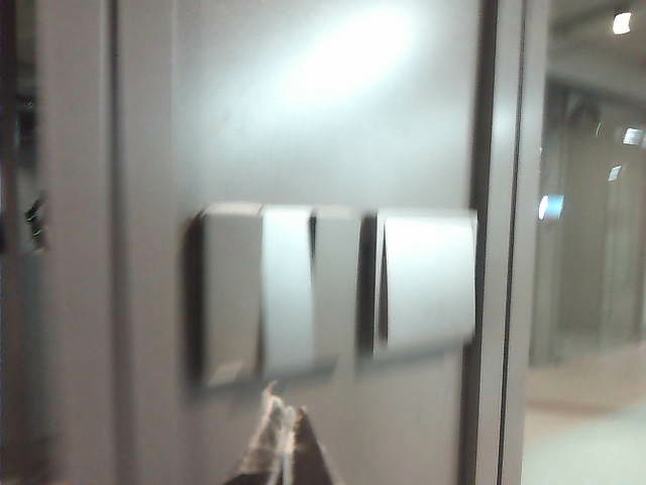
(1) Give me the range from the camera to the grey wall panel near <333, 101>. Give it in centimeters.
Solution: Close to 26.0 centimeters.
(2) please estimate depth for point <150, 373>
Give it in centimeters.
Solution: About 21.1 centimeters from the camera.
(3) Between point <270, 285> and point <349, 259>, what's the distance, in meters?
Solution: They're about 0.055 meters apart.
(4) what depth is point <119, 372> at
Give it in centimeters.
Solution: It's 20.3 centimeters away.
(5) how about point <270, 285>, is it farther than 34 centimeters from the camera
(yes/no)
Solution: no
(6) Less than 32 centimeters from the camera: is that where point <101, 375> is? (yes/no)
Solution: yes
